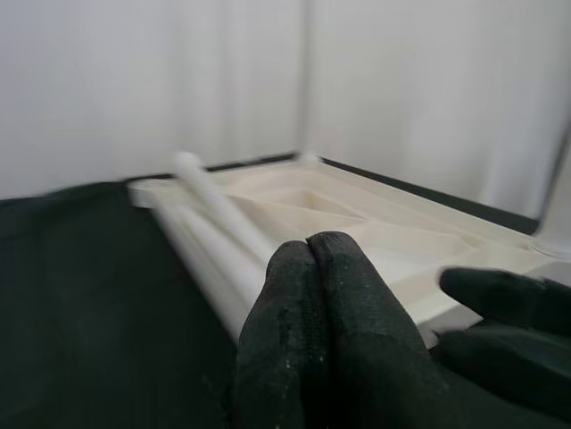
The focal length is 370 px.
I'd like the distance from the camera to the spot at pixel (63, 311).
It's about 343 millimetres away.
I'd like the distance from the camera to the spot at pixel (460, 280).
It's about 220 millimetres away.
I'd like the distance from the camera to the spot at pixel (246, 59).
It's about 804 millimetres away.
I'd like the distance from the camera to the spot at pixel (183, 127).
It's about 805 millimetres away.
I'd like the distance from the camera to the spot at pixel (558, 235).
It's about 384 millimetres away.
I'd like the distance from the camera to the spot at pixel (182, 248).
It's about 441 millimetres away.
